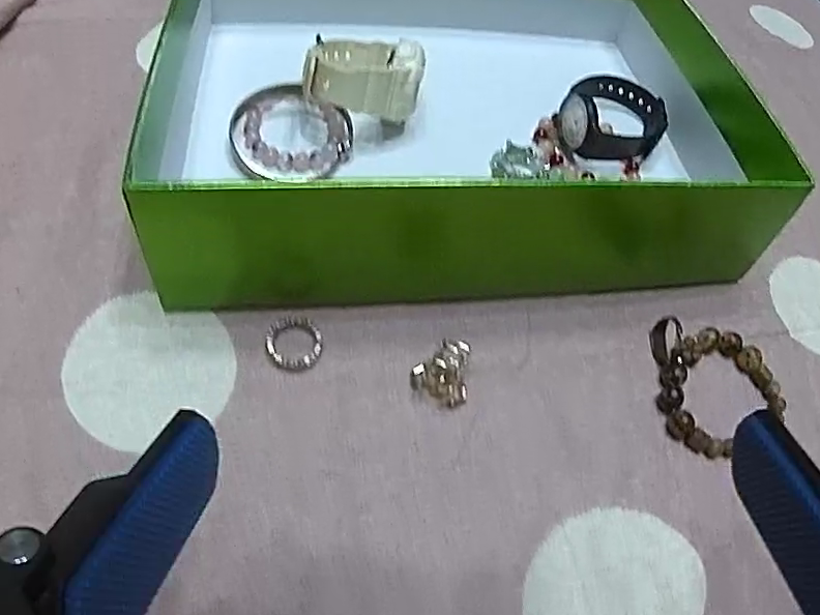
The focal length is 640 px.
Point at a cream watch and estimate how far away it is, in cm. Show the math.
Location: (354, 74)
Edge pixels: (303, 70), (420, 83)
Apparent span = √((420 - 303)² + (83 - 70)²) = 118 px
Actual span ≈ 5.6 cm
Depth = focal length × actual span / apparent span = 640 × 5.6 / 118 = 30.4 cm
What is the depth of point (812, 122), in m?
0.432
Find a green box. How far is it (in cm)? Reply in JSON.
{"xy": [348, 237], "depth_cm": 21.9}
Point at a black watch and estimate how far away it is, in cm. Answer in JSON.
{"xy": [584, 139], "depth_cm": 31.9}
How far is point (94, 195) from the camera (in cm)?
26.1
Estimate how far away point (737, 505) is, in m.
0.230
